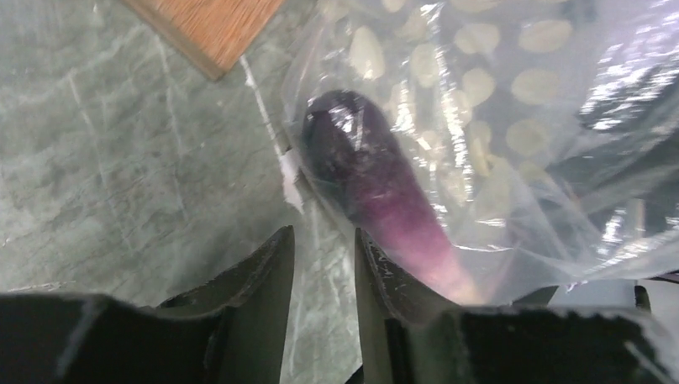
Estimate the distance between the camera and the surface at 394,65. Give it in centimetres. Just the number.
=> 20.9
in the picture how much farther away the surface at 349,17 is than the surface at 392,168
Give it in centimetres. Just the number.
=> 2.7
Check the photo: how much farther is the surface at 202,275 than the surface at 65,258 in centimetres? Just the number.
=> 3.1
